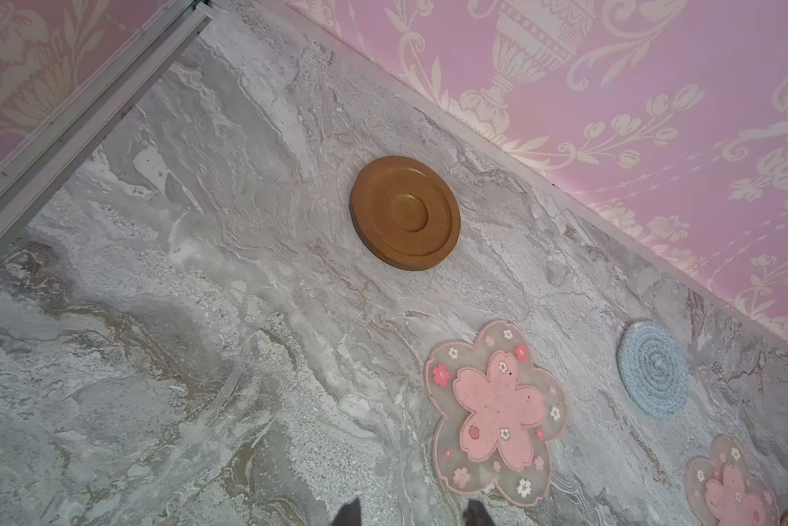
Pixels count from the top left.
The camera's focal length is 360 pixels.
sensor-to-pink flower coaster located at x=501, y=403 distance (cm): 33
sensor-to-blue-grey crocheted round distance (cm): 42
sensor-to-brown wooden disc located at x=405, y=213 distance (cm): 35
the brown wooden disc located at x=405, y=213 breadth (cm): 11
